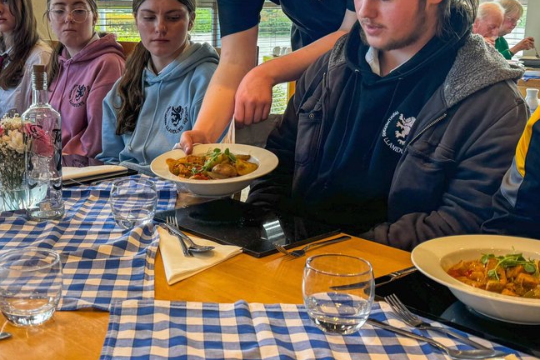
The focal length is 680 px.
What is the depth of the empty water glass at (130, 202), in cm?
139.7
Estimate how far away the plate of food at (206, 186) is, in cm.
163.9
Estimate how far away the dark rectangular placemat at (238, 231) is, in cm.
140.1
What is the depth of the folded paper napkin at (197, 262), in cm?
123.0
